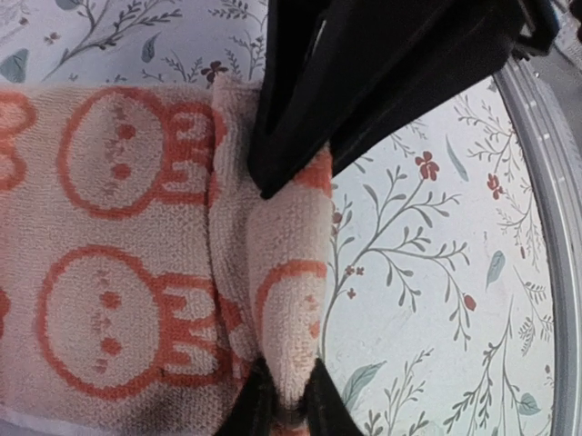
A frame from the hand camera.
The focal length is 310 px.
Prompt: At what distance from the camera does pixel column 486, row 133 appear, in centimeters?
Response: 19.3 cm

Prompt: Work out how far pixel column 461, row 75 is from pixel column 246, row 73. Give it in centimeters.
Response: 10.9 cm

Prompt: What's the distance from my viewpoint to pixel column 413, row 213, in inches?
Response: 5.7 in

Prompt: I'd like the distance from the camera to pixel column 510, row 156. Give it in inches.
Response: 7.7 in

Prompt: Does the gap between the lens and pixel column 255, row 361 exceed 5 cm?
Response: Yes

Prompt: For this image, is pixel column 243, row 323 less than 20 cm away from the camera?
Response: Yes

